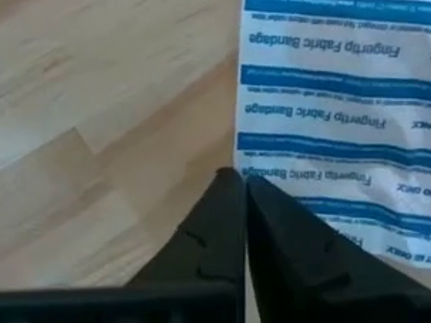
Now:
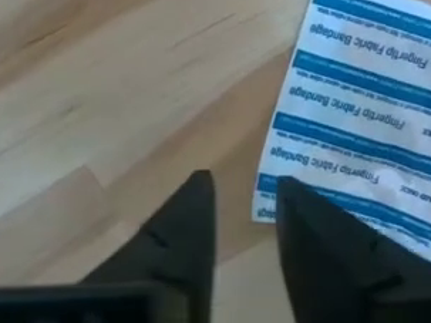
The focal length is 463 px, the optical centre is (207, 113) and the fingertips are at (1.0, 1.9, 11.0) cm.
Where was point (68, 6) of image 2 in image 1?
out of view
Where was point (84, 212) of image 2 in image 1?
[72, 181]
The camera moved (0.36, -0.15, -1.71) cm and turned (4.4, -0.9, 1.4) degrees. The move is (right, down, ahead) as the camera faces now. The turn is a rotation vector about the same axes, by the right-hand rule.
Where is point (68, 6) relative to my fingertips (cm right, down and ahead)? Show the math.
Same point in image 1: out of view, so can't triangulate
Estimated depth ≈ 11.1 cm
Right of the camera = (x − centre x) × depth ÷ focal length = (68 − 207) × 11.1 ÷ 463 = -3.3 cm
Down from the camera = (y − centre y) × depth ÷ focal length = (6 − 113) × 11.1 ÷ 463 = -2.6 cm
Offset = (right, down, depth) − fingertips = (-3.3, -2.6, 11.1) − (1.0, 1.9, 11.0) = (-4.3, -4.5, 0.1) cm
Between the fingers? no
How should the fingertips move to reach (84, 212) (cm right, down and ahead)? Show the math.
Same point in image 1: (72, 181)
Lens distortion: small
Without the rotation = (72, 181) rotated by (-4.4, 0.9, -1.4) degrees = (80, 221)
Parallax in y = 221 − 212 = 9 px, too small to triangulate
Estimated depth ≈ 12.3 cm
Right of the camera = (x − centre x) × depth ÷ focal length = (84 − 207) × 12.3 ÷ 463 = -3.3 cm
Down from the camera = (y − centre y) × depth ÷ focal length = (212 − 113) × 12.3 ÷ 463 = 2.6 cm
Offset = (right, down, depth) − fingertips = (-3.3, 2.6, 12.3) − (1.0, 1.9, 11.0) = (-4.3, 0.7, 1.3) cm
Between the fingers? maybe
